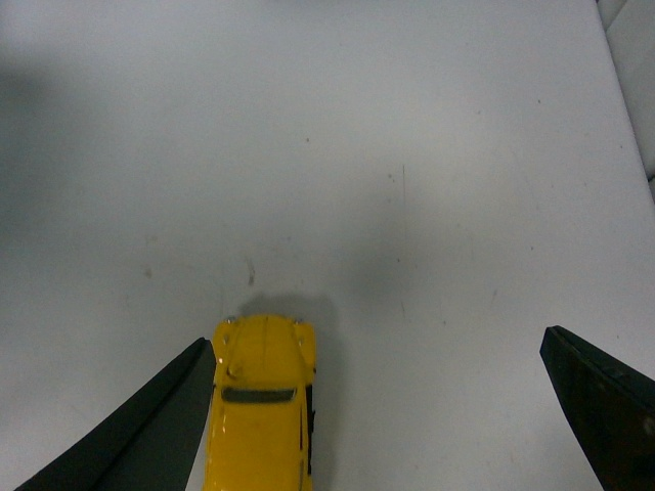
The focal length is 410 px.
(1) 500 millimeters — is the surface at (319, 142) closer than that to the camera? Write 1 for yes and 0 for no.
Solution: 1
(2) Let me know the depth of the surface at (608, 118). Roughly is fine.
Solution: Approx. 280 millimeters.
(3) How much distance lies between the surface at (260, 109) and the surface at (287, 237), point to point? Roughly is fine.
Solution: Approx. 85 millimeters.
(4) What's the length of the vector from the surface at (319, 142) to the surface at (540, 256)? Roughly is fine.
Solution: Approx. 145 millimeters.
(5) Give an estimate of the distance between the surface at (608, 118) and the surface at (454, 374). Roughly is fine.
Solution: Approx. 215 millimeters.
